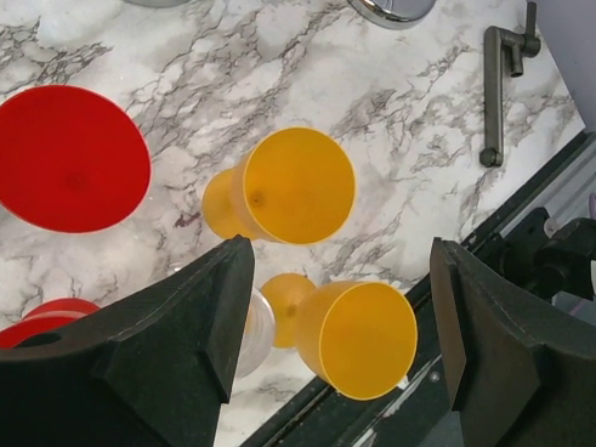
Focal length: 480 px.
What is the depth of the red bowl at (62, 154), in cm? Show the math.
Actual size ≈ 8.0 cm
Edge pixels: (33, 223), (97, 93)
Apparent size = sqrt((97 - 33)^2 + (223 - 93)^2) = 145 px
Distance from the camera = focal length * actual size / apparent size = 480 * 8.0 / 145 = 26.5 cm
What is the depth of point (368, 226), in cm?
54.5
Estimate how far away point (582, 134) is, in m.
0.754
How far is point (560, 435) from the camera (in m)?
0.060
